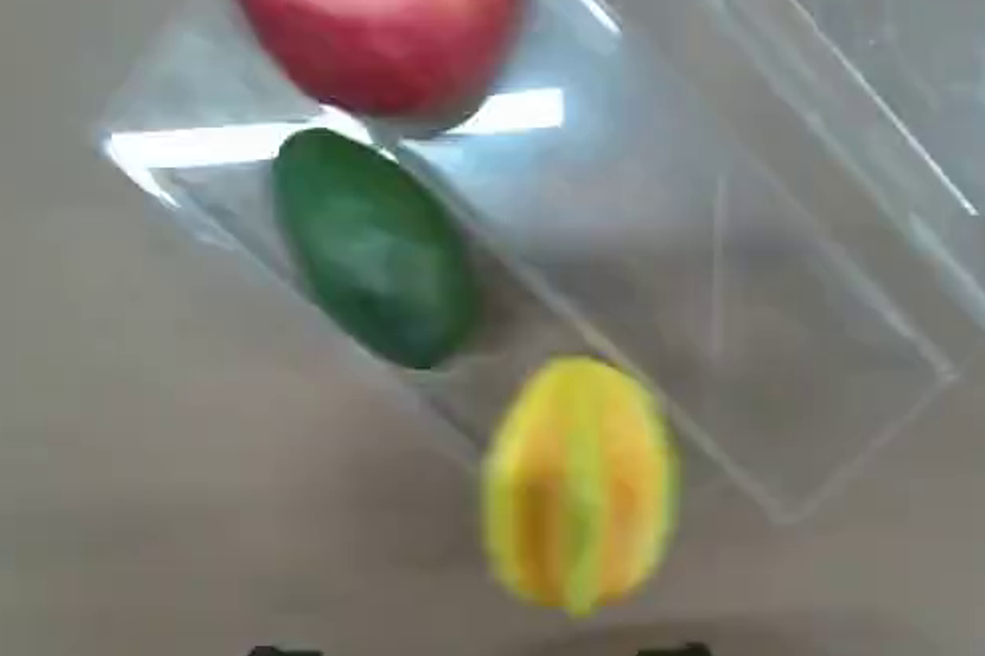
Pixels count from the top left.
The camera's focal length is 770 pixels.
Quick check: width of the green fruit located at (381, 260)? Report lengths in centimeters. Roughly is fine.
5 cm.
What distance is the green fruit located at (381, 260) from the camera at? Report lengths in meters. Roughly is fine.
0.26 m.
